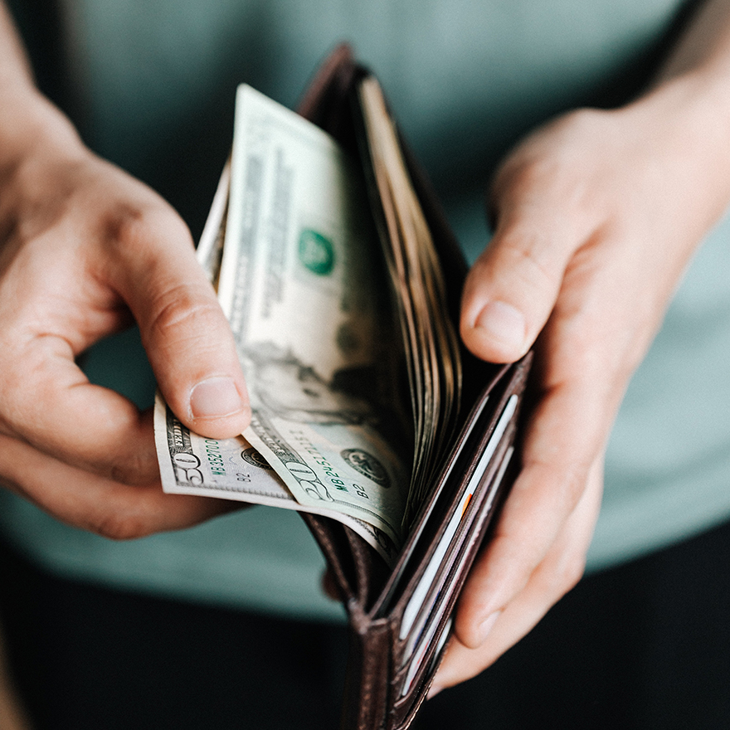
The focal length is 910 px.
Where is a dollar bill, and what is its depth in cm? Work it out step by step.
Pixel: (311, 318)
Edge pixels: (258, 93), (397, 544)
Size in pixels = √((397 − 258)² + (544 − 93)²) = 472 px
Physical size ≈ 13.3 cm
Depth = focal length × physical size / size in pixels = 910 × 13.3 / 472 = 25.6 cm
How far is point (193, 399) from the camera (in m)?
0.189
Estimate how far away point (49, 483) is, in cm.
22.2
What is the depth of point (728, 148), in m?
0.265
